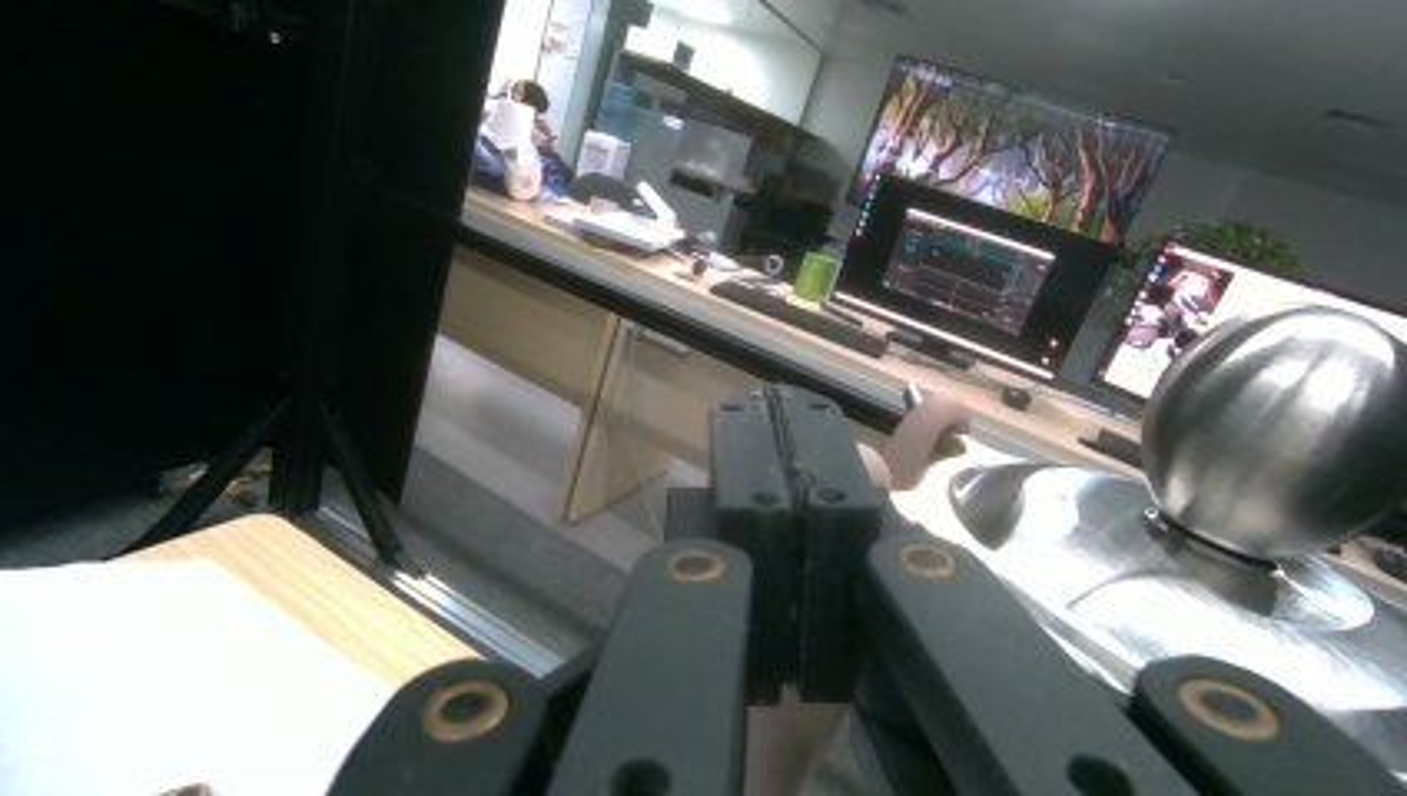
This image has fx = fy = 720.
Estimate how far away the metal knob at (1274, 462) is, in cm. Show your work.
Physical span ≈ 3.4 cm
Edge pixels: (1274, 310), (1274, 558)
Span in the image = 558 − 310 = 248 px
Depth = focal length × physical span / span in the image = 720 × 3.4 / 248 = 9.9 cm
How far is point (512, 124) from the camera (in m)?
2.083
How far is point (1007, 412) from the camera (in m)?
1.494
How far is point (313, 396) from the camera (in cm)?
147.9
